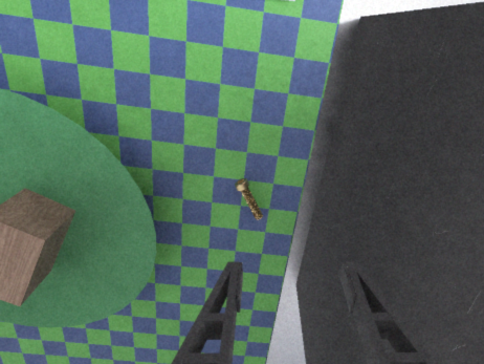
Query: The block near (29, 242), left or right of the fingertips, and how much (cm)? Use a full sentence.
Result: The left/right gap between the gripper fingers and the block near (29, 242) measures 19.4 cm to the left.
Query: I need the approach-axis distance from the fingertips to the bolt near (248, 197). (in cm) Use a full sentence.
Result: In the gripper's forward direction, the gap from the tips to the bolt near (248, 197) measures 14.8 cm.
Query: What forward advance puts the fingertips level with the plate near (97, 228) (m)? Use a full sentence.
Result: The remaining forward travel before the fingers are even with the plate near (97, 228) is 0.152 m.
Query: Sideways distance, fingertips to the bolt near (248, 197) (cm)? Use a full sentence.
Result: Centering the tool tip on the bolt near (248, 197) calls for a sideways translation of 2.4 cm to the left.
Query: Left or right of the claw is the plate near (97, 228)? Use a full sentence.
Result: Horizontally, the plate near (97, 228) is offset from the gripper to the left.
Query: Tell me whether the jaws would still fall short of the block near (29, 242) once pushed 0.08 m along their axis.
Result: Yes
